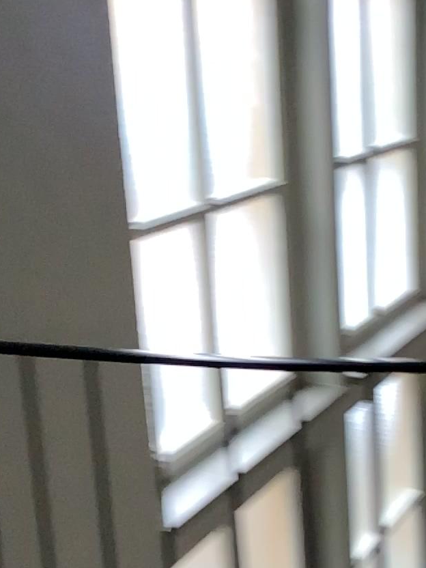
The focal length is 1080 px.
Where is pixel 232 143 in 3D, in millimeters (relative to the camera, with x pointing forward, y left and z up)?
(4197, -76, 542)

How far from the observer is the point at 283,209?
4557mm

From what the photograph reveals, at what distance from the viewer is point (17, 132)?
8.72ft

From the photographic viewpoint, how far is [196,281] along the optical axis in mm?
3994

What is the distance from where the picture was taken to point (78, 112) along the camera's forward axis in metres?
2.88

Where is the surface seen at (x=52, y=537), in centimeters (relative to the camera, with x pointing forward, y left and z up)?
(282, 42, -66)

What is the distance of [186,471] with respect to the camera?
3.82m

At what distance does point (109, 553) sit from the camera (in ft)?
10.00

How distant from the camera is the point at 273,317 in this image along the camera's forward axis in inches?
180

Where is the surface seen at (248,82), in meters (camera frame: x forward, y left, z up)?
(4.30, -0.14, 0.80)

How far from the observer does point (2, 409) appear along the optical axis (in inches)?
104

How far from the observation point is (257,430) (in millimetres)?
4111
